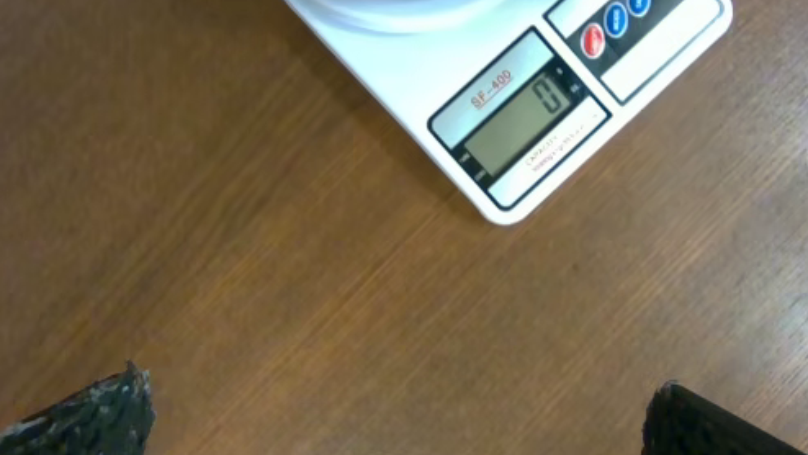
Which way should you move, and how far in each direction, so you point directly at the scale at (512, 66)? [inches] right: 1.9, up: 1.2
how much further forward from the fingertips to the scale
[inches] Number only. 7.1
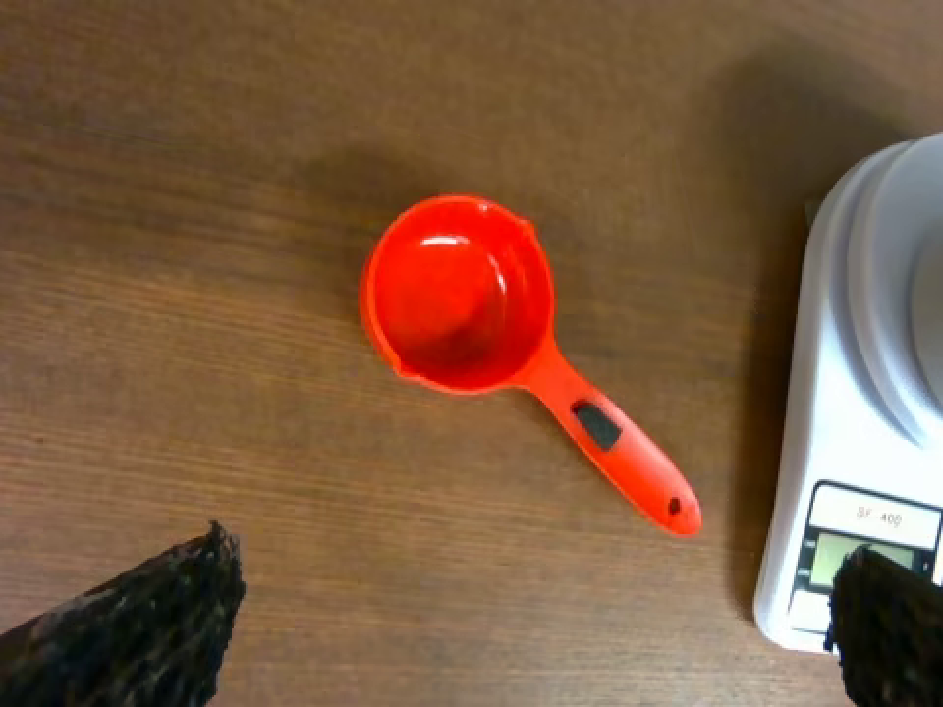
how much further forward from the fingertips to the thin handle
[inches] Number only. 4.3
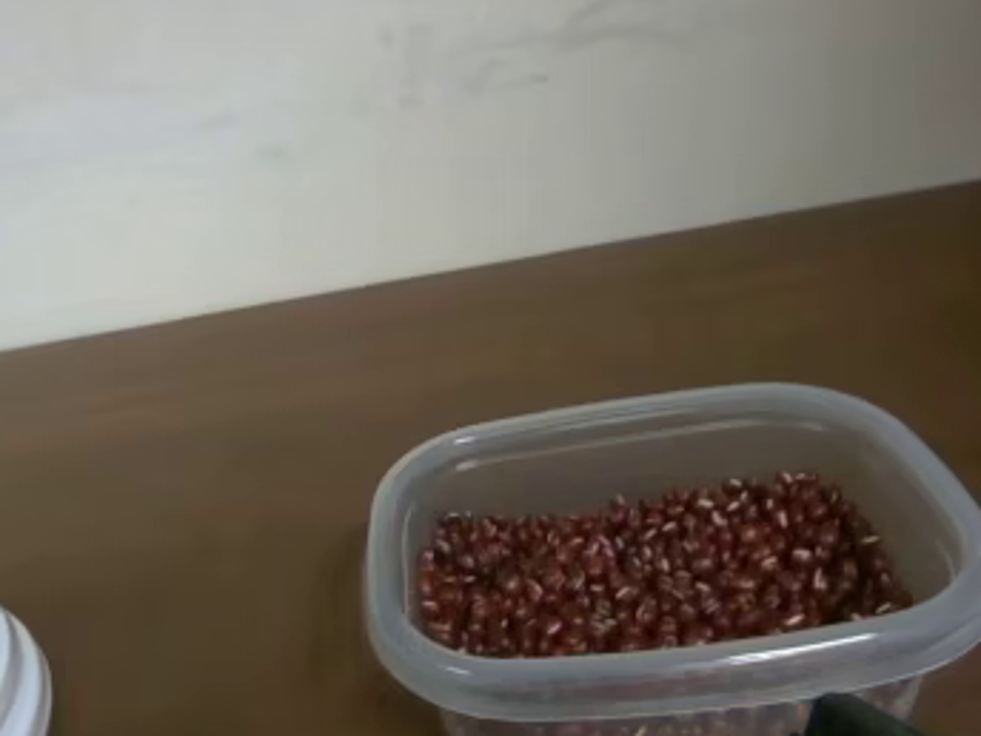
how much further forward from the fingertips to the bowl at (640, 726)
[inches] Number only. 4.3
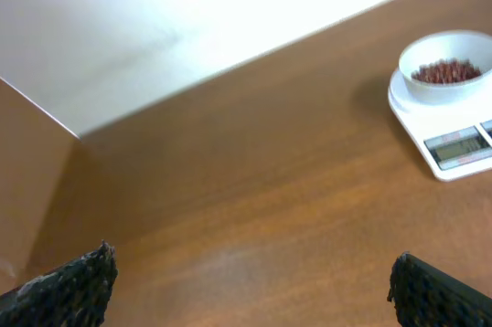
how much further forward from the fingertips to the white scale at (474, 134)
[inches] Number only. 11.7
